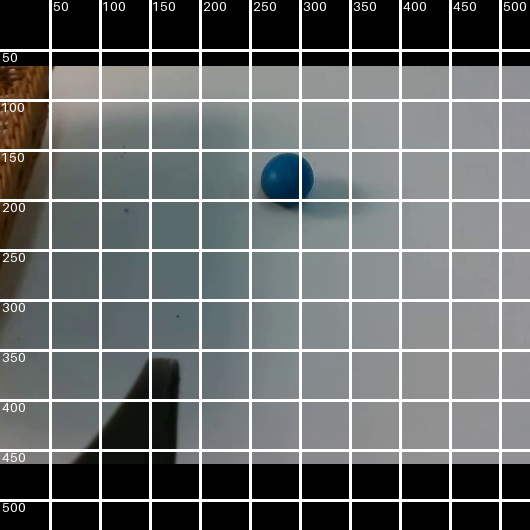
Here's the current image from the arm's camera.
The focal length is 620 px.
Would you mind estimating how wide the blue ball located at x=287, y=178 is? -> It measures about 41 millimeters.
